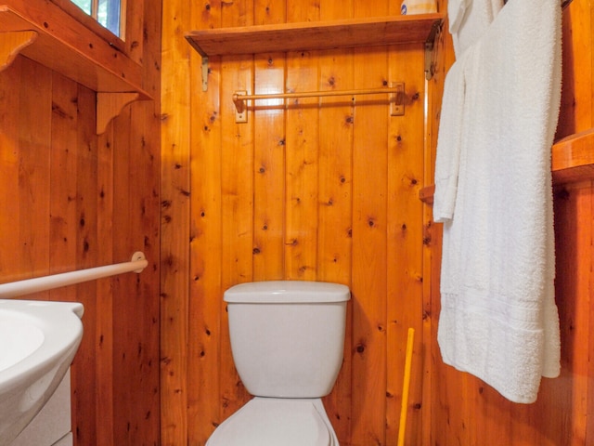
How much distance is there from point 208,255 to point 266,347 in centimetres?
46

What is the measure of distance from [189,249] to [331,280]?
1.99ft

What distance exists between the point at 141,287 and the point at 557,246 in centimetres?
131

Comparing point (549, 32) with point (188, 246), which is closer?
point (549, 32)

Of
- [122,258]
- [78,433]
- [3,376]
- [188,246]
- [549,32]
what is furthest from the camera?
[188,246]

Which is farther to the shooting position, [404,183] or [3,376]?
[404,183]

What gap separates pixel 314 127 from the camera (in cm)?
138

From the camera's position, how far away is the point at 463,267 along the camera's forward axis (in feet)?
2.64

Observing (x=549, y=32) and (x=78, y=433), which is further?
(x=78, y=433)

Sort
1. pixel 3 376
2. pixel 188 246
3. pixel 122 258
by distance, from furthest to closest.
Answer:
pixel 188 246 → pixel 122 258 → pixel 3 376

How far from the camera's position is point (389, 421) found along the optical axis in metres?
1.33

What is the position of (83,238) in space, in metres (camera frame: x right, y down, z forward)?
(-0.65, 0.05, 1.04)

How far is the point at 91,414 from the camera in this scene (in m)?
1.06

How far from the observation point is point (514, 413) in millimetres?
770

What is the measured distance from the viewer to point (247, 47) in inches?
53.2

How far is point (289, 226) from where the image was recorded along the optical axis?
1.39m

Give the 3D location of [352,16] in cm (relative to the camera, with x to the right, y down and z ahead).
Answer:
(22, -82, 136)

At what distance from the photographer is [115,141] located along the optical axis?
3.89 ft

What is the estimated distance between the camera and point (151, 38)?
139 cm

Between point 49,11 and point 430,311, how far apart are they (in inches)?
56.6

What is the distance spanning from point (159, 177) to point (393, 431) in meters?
1.39

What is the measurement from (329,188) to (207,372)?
91 centimetres

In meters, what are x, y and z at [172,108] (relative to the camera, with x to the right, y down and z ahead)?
(-0.53, -0.49, 1.46)
